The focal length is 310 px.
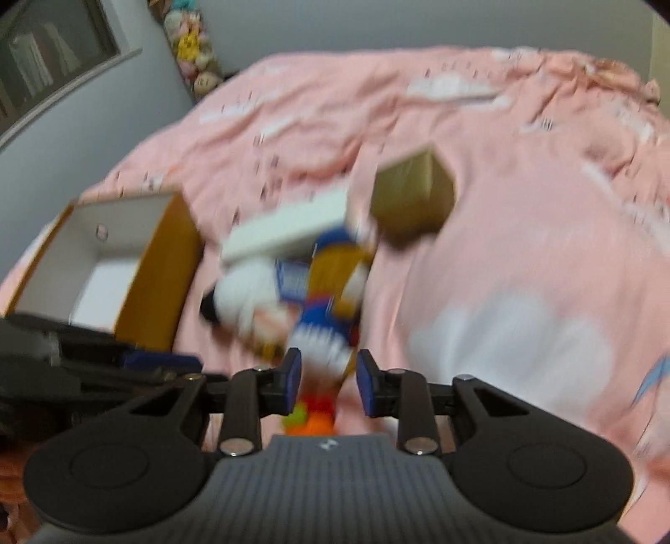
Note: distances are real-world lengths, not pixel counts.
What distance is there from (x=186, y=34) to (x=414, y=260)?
7.418 feet

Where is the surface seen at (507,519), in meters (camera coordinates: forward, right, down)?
(0.033, 0.029, 0.038)

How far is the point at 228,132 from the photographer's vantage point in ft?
1.978

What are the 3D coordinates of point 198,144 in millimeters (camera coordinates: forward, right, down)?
(596, -284, -299)

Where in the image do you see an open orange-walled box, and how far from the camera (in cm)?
(164,277), 31.5 cm

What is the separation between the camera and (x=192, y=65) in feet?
5.356

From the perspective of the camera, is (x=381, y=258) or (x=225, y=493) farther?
(x=381, y=258)

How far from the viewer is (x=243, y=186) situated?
40.1 cm

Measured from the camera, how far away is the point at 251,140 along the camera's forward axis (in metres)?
0.588

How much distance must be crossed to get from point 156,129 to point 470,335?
2.187 meters

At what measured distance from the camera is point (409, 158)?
241 mm

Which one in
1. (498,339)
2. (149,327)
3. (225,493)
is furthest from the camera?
(149,327)

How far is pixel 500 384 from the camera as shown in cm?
13.1

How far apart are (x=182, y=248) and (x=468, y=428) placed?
0.370 m

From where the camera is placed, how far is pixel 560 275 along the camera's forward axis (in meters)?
0.132

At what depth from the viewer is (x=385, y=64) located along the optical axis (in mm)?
550

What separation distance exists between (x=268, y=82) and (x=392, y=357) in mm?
972

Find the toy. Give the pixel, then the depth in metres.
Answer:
[318,422], 0.227 metres

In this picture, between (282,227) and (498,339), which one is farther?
(282,227)
